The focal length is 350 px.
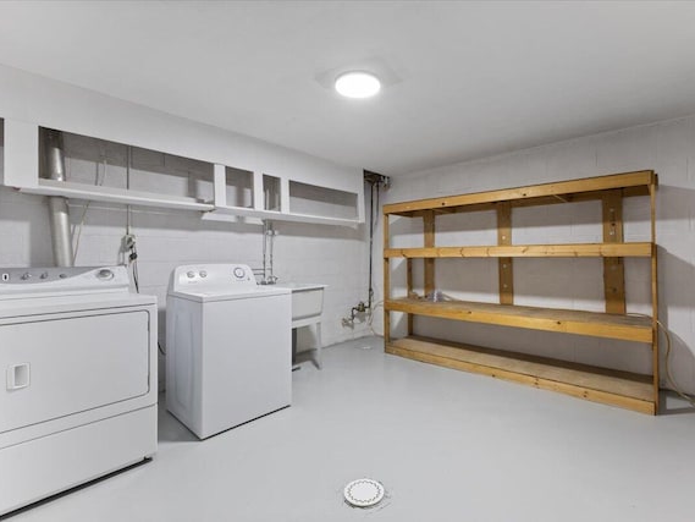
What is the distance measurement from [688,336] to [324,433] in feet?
9.18

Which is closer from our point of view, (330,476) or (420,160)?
(330,476)

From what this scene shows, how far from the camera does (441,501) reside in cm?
154

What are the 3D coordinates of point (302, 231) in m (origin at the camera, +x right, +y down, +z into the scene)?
(-0.50, -0.33, 3.94)

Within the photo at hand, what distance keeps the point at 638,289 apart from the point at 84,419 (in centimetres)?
383

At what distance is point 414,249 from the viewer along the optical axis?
3.67 metres

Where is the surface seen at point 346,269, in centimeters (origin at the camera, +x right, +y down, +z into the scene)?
(-1, 11, 443)

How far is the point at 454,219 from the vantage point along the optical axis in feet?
12.8

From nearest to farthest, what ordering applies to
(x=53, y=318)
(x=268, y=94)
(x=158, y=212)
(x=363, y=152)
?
(x=53, y=318) < (x=268, y=94) < (x=158, y=212) < (x=363, y=152)

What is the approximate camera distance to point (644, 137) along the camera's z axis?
269 cm

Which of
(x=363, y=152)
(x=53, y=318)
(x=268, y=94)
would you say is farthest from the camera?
(x=363, y=152)

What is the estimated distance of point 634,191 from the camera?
107 inches

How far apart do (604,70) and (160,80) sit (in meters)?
2.58

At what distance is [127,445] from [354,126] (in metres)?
2.57

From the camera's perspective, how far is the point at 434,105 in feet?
7.99

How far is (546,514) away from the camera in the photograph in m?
1.43

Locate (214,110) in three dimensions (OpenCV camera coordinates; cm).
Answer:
(-95, -108, 257)

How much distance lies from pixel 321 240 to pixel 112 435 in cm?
272

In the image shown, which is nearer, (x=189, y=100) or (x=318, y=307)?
(x=189, y=100)

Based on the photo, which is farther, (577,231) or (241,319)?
(577,231)

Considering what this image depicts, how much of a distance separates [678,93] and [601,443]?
2256 mm

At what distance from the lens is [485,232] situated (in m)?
3.65

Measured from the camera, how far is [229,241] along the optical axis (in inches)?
130
